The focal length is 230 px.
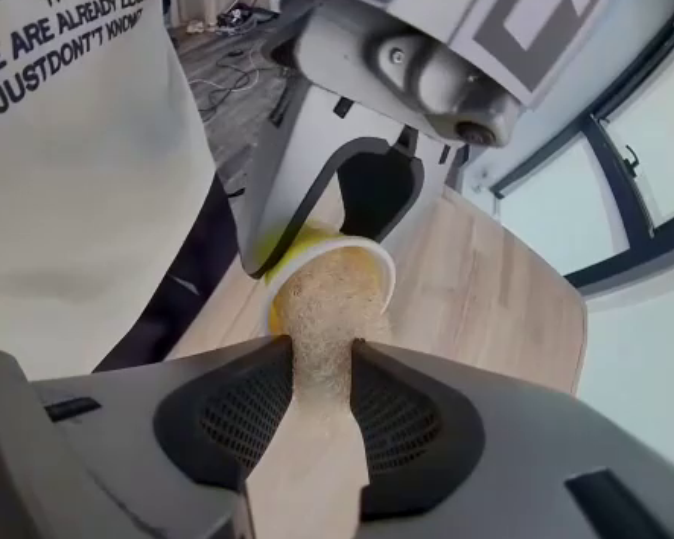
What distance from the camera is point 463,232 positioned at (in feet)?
1.166

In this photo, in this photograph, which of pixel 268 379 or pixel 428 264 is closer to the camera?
pixel 268 379

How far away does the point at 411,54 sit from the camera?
0.063 metres

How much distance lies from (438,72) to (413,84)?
1.2cm

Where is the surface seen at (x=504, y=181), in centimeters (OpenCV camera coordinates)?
(115.6, -54.5, 130.2)

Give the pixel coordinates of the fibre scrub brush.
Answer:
[303, 503]

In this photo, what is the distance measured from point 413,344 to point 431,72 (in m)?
0.282

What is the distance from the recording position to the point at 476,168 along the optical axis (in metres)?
1.319

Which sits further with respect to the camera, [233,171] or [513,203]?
[513,203]

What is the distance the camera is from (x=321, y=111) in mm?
79

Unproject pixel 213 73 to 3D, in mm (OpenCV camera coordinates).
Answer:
(-871, -1328, 1107)

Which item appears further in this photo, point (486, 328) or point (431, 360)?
point (486, 328)

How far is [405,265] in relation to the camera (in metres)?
0.309

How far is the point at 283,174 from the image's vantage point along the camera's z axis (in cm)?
9.2

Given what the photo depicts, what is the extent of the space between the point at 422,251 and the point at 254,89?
5.185 feet

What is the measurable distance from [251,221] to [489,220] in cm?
43.5

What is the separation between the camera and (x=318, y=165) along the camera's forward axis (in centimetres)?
9.4

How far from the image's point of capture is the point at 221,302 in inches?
9.25
